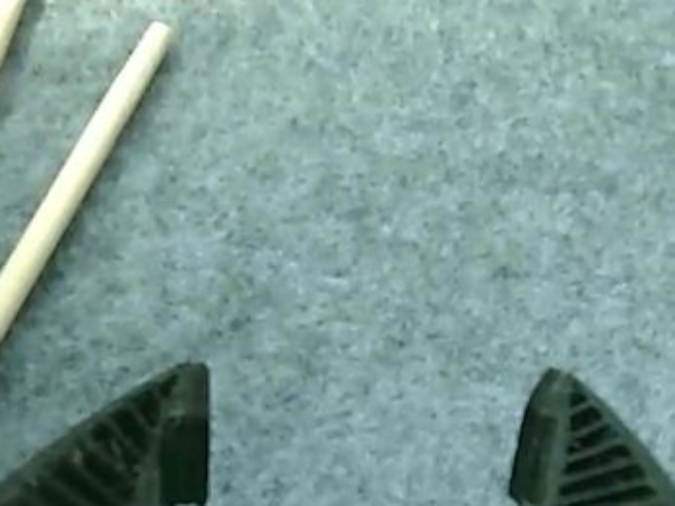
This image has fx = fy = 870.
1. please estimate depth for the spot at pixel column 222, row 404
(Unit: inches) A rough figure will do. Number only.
6
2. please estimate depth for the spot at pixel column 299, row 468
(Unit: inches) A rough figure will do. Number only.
6
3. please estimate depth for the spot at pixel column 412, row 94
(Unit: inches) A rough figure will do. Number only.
7
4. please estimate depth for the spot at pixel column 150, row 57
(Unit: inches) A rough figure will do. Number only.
6
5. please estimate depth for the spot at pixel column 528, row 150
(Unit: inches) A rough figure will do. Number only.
7
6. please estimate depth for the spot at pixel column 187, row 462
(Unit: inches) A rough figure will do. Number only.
4
